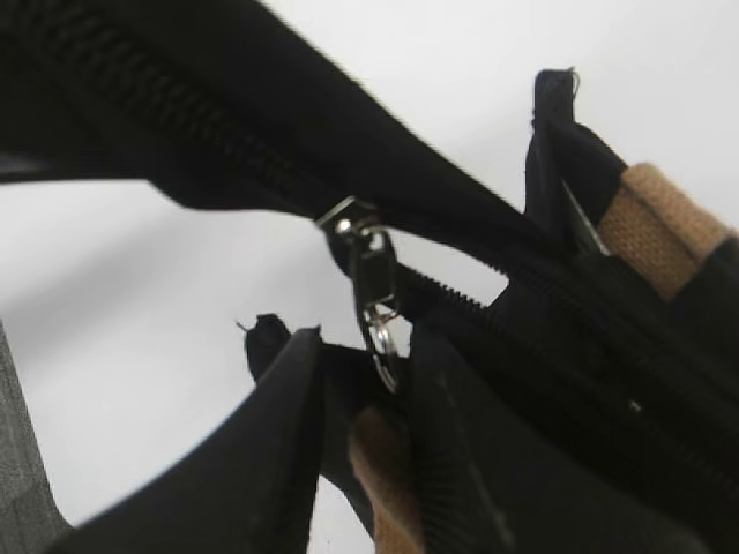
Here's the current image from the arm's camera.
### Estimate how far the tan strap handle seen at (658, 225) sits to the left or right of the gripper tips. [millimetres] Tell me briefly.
That's 71 millimeters to the right.

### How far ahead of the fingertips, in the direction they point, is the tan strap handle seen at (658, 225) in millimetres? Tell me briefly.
26 millimeters forward.

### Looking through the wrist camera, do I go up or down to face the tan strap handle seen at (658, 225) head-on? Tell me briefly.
Go up.

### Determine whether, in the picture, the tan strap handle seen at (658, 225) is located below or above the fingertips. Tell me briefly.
The tan strap handle seen at (658, 225) appears above the fingertips in the picture.

